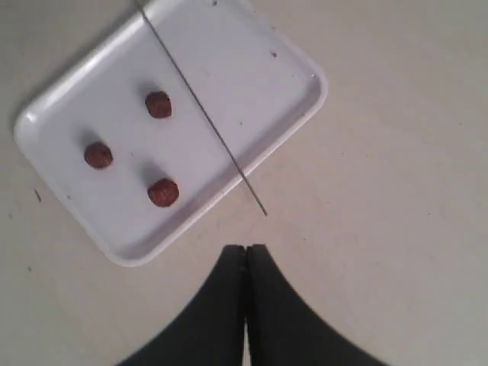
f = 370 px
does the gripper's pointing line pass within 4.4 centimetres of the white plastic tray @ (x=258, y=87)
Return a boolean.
true
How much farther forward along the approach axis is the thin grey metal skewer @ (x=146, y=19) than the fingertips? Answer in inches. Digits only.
12.9
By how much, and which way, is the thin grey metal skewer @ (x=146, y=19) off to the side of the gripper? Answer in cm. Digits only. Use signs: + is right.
-9.9
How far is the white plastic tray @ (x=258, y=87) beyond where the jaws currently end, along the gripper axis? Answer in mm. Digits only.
279
